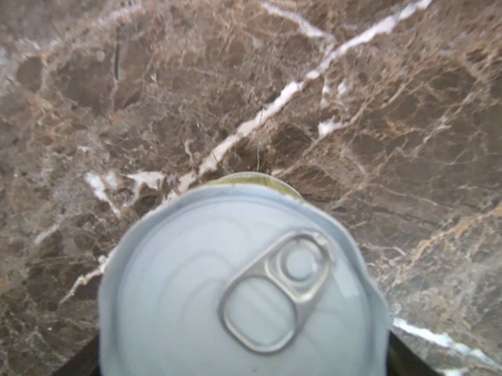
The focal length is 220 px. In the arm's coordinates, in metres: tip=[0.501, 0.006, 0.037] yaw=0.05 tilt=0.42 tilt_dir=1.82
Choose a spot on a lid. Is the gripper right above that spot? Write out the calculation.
Lid: pixel (237, 289)
Where the gripper would land: (246, 276)
Error right in the image ≈ 0.002 m
Error up in the image ≈ 0.027 m (as if seen from straight overhead; perspective puts the point's pixel below the landing spot)
Image right, in the arm's axes = (cos(yaw), sin(yaw)) = (cos(0.05), sin(0.05)) = (0.999, 0.050)
Image up, in the arm's axes = (-sin(yaw), cos(yaw)) = (-0.050, 0.999)
Move = error right × image right + error up × image up = 0.002 × (0.999, 0.050) + 0.027 × (-0.050, 0.999) = (0.001, 0.027) m
New position = tip + move = (0.501, 0.006) + (0.001, 0.027) = (0.502, 0.033) m
Length of the move = √(0.001² + 0.027²) = 0.027 m
Lined up (within 0.02 m)? 0.027 ≥ 0.02, so no
